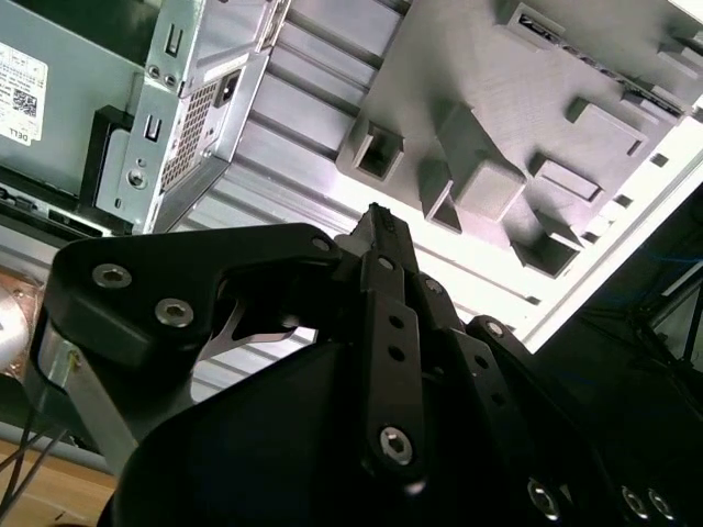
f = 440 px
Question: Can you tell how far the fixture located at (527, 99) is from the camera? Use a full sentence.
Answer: The z-distance from the camera to the fixture located at (527, 99) is 12.7 inches.

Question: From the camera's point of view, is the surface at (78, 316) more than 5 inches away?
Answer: no

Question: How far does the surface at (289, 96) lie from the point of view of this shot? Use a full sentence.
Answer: The camera sees the surface at (289, 96) at a depth of 13.3 inches.

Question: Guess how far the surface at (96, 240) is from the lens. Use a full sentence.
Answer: The camera is separated from the surface at (96, 240) by 3.3 inches.

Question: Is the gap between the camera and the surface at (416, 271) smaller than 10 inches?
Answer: yes

